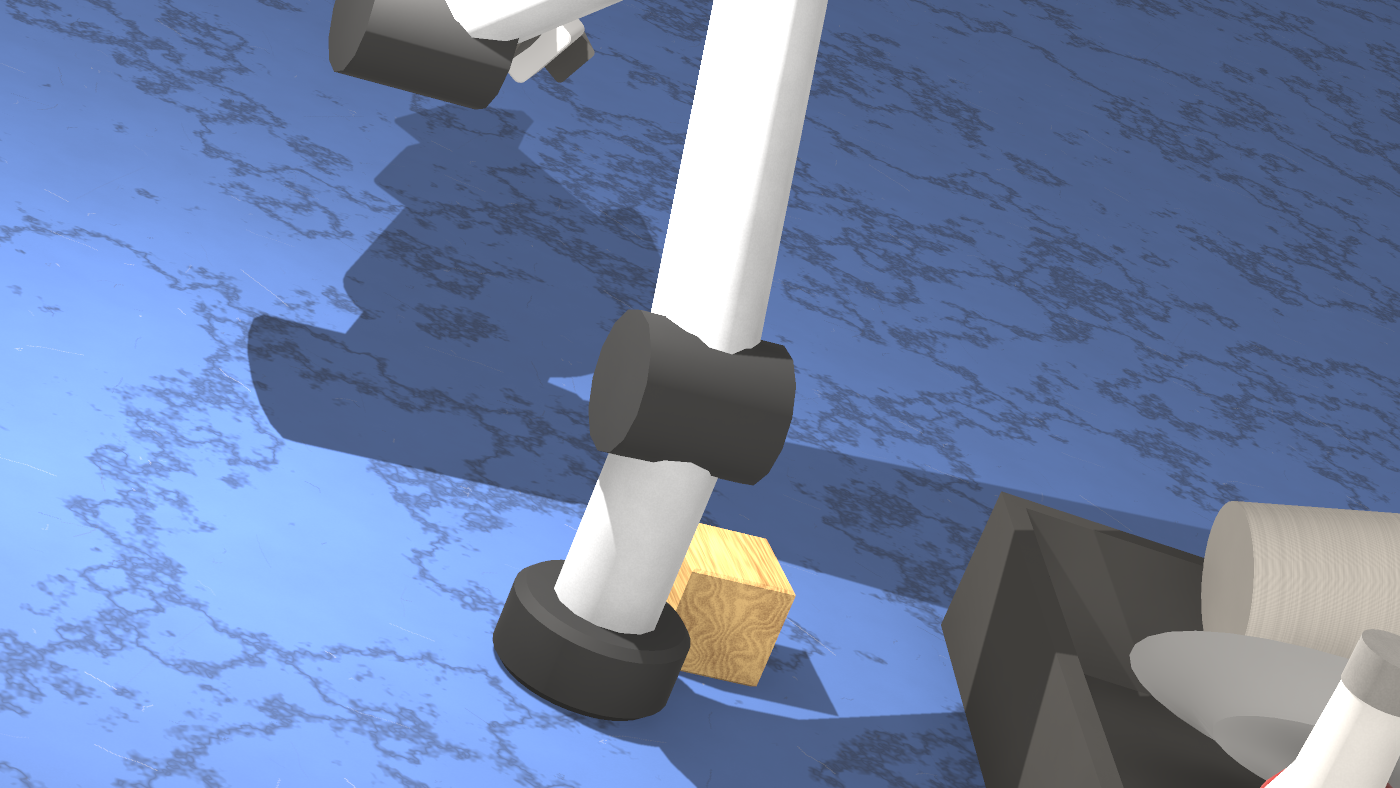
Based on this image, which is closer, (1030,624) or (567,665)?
(567,665)

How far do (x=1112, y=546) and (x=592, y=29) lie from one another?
83.6 centimetres

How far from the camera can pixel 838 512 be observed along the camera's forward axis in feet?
5.755

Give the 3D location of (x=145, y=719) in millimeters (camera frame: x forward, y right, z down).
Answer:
(1311, -209, 123)

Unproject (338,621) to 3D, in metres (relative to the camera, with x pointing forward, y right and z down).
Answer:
(1.443, -0.150, 0.094)

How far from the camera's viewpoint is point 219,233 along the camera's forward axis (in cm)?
178.3

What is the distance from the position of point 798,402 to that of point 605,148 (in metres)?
0.334

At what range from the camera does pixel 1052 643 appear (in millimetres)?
1504

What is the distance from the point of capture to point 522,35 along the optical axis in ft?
4.859

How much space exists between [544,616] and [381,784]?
13.5 centimetres

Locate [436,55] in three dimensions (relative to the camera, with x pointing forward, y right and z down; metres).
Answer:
(1.474, -0.112, -0.143)

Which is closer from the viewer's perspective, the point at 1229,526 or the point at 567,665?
the point at 567,665

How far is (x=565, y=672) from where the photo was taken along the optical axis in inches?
56.61

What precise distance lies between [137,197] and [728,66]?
1.539 feet

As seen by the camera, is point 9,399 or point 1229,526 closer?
point 9,399

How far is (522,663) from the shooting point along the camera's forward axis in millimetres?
1447

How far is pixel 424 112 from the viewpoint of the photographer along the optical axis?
208.0 cm

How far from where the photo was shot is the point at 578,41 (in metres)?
1.693

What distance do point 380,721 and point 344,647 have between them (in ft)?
0.182

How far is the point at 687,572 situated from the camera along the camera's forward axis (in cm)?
150.3

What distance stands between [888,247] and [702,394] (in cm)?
79.2
